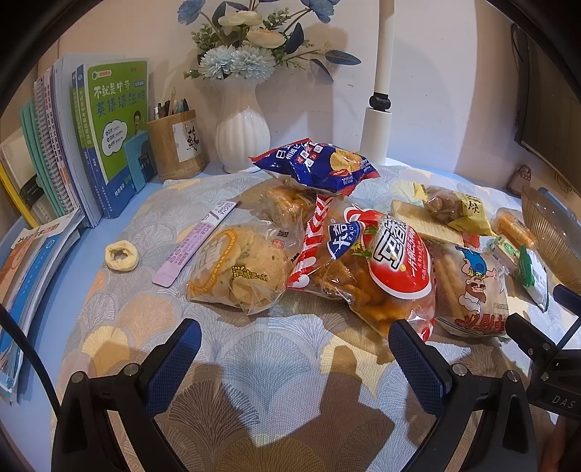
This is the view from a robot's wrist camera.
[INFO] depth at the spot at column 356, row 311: 13.7cm
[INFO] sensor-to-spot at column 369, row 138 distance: 32.4cm
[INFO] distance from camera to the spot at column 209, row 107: 33.7cm
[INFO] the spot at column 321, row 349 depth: 13.9cm
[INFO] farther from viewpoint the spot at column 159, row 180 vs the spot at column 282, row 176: the spot at column 159, row 180
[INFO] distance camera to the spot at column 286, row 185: 22.3cm
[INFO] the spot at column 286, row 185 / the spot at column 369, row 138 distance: 21.0cm
